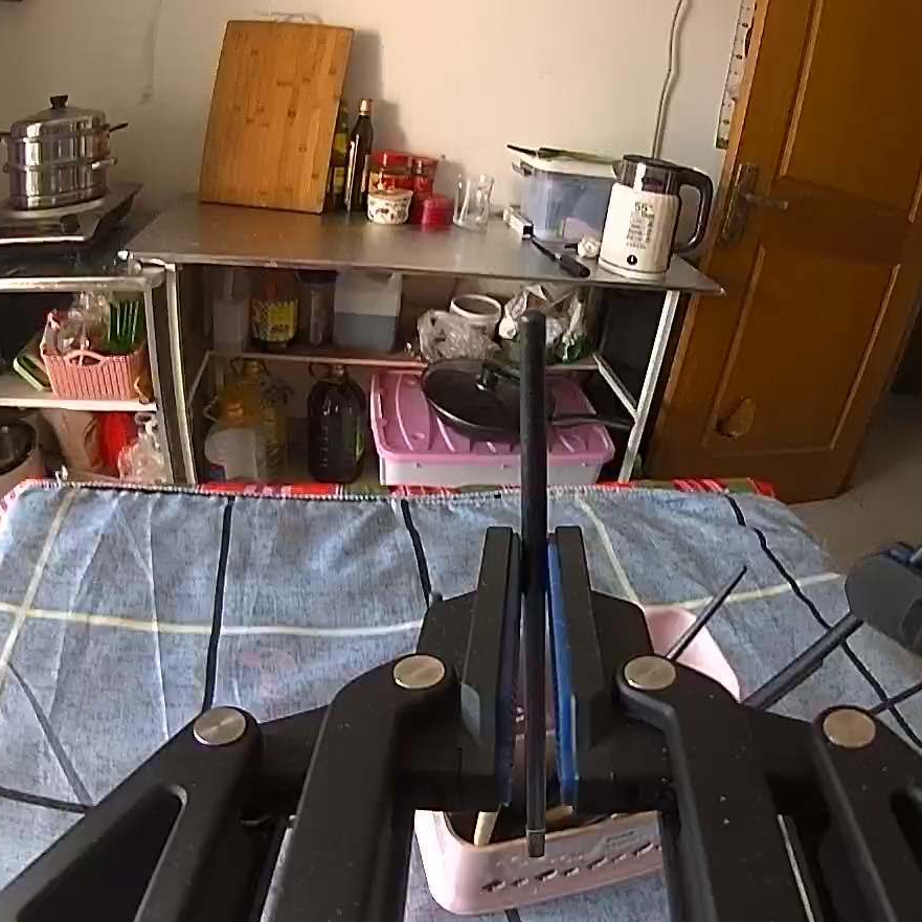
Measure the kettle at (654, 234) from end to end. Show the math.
Actual size ≈ 23.7 cm
Opposite edges: (647, 276), (667, 162)
Apparent size = √((667 − 647)² + (276 − 162)²) = 116 px
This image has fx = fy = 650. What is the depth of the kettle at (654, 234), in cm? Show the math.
Depth = focal length × actual size / apparent size = 650 × 23.7 / 116 = 132.8 cm
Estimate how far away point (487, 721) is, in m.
0.07
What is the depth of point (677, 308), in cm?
137.4
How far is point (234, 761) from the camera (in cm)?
6.1
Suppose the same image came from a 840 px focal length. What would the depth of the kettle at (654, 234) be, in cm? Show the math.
Depth = focal length × actual size / apparent size = 840 × 23.7 / 116 = 171.6 cm
